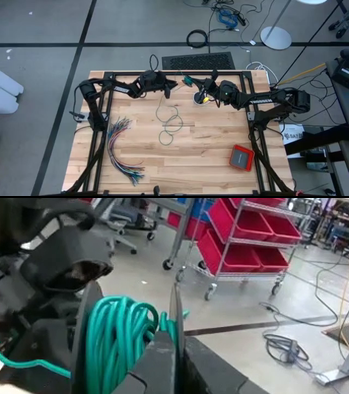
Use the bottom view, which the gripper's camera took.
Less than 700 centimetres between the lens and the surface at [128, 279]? Yes.
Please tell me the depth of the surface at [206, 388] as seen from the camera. 7.2 centimetres.
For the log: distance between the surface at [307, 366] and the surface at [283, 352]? 19.1 centimetres.
